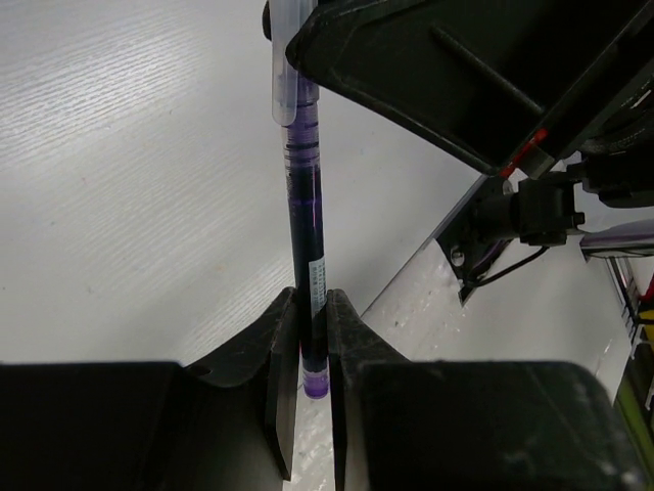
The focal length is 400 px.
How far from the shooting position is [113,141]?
305 mm

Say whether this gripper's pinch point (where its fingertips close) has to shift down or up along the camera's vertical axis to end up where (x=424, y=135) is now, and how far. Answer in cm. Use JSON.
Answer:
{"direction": "up", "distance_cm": 5.0}

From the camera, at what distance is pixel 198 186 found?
0.344 meters

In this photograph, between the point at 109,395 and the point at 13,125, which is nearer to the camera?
the point at 109,395

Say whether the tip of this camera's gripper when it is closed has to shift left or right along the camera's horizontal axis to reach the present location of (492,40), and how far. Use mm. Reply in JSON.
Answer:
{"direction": "right", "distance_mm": 48}

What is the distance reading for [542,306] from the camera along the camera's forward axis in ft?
2.249

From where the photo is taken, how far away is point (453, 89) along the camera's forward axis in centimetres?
10.9

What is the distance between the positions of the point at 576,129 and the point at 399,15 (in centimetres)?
7.4

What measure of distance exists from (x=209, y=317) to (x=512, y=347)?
488mm

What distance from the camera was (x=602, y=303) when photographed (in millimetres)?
842

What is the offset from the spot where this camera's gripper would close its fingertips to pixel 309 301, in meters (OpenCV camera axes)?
(-0.001, 0.000, -0.019)

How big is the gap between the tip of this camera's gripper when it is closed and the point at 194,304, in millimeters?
219

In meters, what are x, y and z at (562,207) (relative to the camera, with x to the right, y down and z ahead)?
(0.266, -0.050, 0.453)

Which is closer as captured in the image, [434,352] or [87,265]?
[87,265]

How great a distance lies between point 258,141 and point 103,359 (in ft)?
0.743

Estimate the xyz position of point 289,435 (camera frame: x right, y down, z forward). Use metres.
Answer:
(-0.011, 0.050, 0.108)

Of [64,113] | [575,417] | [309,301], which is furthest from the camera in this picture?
[64,113]

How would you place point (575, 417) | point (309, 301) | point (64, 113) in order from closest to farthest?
point (575, 417), point (309, 301), point (64, 113)

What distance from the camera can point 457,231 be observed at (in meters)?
0.551

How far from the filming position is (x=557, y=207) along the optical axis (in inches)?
17.99

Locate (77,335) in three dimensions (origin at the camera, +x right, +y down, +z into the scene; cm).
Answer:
(-18.2, 6.0, 28.5)

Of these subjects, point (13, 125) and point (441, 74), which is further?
point (13, 125)

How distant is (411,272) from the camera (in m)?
0.496

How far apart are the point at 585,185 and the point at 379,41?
0.691ft

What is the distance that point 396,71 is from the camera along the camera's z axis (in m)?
0.098

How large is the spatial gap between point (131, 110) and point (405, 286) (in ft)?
1.117

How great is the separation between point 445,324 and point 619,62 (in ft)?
1.455
